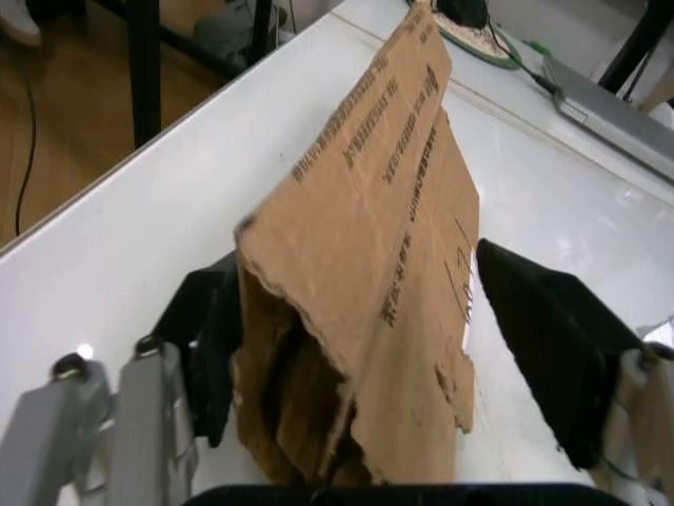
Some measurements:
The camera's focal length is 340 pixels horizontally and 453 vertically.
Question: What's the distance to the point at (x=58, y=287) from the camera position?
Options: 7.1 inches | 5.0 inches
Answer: 5.0 inches

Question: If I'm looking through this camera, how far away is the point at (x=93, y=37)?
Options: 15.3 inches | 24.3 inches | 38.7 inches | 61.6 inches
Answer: 61.6 inches

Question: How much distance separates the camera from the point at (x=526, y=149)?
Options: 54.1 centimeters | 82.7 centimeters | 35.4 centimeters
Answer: 35.4 centimeters

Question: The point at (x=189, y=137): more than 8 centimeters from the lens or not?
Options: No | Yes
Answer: Yes

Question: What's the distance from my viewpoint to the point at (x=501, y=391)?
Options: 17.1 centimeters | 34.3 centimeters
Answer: 17.1 centimeters

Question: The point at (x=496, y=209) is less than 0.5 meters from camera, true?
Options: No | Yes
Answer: Yes

